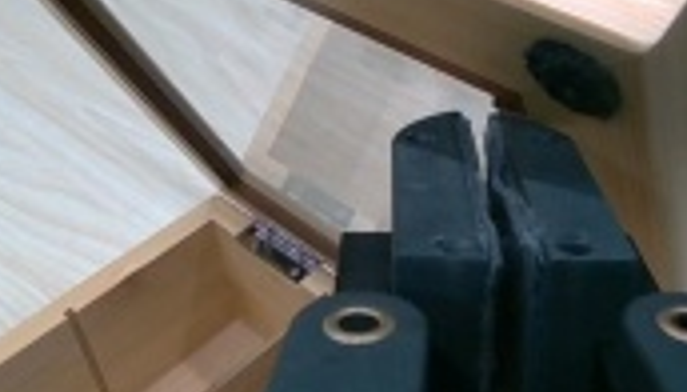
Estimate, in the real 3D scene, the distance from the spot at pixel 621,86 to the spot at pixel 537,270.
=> 2.1 cm
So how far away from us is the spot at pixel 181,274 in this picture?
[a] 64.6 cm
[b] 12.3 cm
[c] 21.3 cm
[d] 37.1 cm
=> [d] 37.1 cm
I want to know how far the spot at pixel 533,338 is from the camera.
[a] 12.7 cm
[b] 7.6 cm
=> [b] 7.6 cm
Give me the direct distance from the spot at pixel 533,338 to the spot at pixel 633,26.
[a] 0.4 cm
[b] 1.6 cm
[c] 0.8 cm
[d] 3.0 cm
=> [d] 3.0 cm
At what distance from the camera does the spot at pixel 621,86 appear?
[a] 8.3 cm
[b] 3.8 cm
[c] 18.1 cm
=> [a] 8.3 cm
